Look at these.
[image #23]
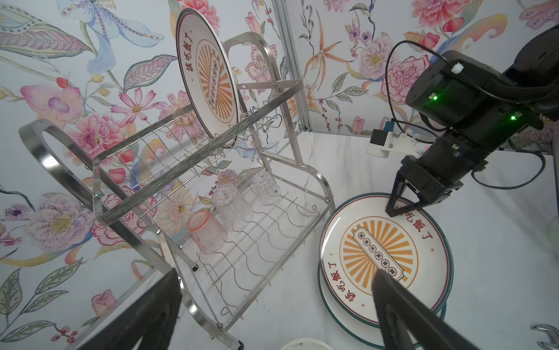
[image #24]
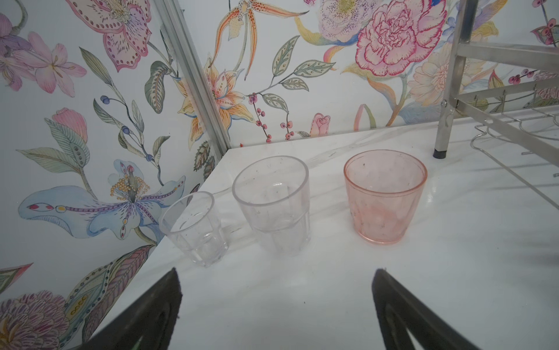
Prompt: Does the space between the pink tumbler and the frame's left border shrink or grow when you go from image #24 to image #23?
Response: Shrink.

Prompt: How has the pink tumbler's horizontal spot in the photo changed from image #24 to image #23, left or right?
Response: Left.

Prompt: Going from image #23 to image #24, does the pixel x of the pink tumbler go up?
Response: Yes.

